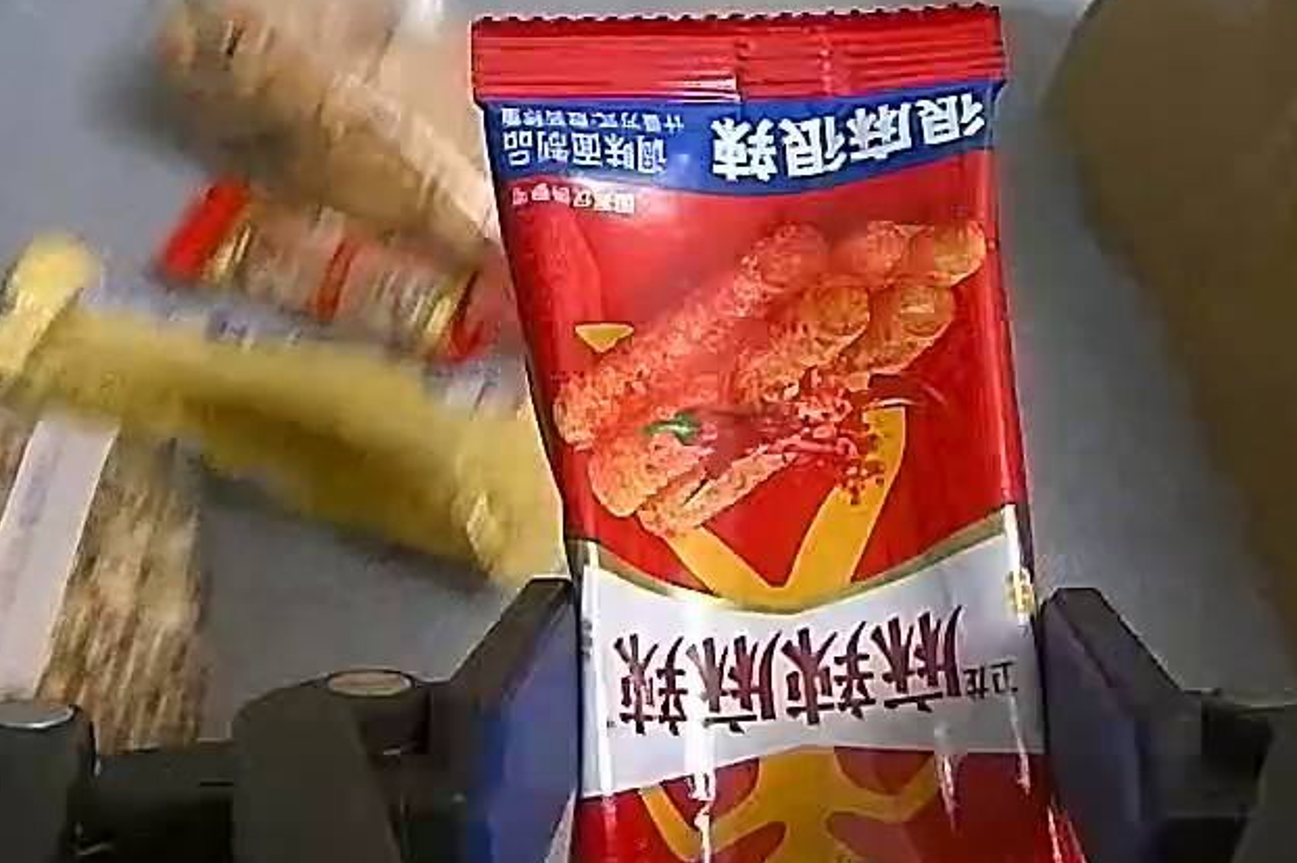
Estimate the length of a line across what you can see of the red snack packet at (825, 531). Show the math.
Physical size: about 4.5 cm
Endpoints: (575, 556), (1025, 512)
Size in pixels = sqrt((1025 - 575)^2 + (556 - 512)^2) = 452 px
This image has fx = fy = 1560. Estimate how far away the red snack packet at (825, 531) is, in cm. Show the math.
Depth = focal length * physical size / size in pixels = 1560 * 4.5 / 452 = 15.5 cm
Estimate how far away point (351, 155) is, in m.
0.32
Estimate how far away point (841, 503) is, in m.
0.15
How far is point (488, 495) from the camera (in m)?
0.27
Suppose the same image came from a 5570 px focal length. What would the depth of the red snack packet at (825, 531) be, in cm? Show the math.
Depth = focal length * physical size / size in pixels = 5570 * 4.5 / 452 = 55.5 cm
